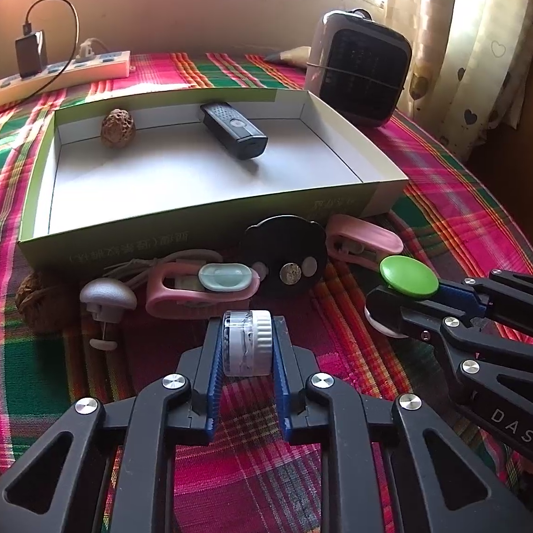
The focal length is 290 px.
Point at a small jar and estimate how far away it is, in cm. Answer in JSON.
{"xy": [248, 346], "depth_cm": 10.0}
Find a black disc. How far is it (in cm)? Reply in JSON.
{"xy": [285, 252], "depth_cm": 13.5}
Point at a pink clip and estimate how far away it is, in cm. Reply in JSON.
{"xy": [199, 290], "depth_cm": 11.8}
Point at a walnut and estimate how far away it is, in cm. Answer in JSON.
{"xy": [118, 127], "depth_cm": 18.3}
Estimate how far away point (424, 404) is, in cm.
6.1
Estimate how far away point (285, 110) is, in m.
0.262
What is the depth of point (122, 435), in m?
0.061
